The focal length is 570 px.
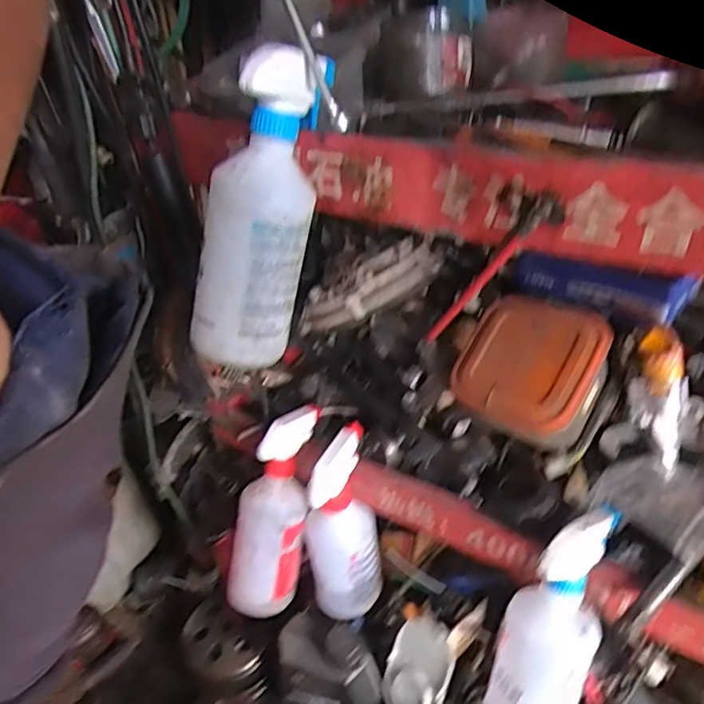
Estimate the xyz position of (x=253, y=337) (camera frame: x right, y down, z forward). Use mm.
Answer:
(-69, -10, 396)

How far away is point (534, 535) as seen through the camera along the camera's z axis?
483 millimetres

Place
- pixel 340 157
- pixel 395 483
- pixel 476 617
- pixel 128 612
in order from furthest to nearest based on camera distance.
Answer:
pixel 128 612
pixel 476 617
pixel 395 483
pixel 340 157

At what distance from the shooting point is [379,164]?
0.37 meters

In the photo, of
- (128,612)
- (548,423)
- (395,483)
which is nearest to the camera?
(548,423)

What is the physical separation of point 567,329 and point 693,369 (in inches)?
5.74

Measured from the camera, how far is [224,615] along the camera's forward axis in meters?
0.80

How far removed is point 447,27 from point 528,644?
1.744 ft

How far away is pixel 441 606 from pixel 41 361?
73.0cm

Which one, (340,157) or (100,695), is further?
(100,695)

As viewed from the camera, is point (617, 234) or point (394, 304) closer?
point (617, 234)

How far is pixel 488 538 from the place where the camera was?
1.707ft

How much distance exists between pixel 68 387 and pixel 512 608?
1.558 ft

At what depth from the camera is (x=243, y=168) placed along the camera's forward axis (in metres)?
0.36

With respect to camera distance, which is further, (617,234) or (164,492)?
(164,492)

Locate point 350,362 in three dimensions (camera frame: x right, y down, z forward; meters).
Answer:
(-0.002, 0.013, 0.702)

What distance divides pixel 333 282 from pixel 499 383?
0.26 meters

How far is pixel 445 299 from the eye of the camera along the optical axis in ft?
2.11

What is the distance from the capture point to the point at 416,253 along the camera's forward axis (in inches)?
25.88

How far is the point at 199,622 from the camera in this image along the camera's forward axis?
2.657ft

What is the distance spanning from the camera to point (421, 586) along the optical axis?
2.551ft

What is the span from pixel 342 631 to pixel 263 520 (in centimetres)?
18.5

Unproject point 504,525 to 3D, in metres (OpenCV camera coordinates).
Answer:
(0.134, 0.153, 0.499)
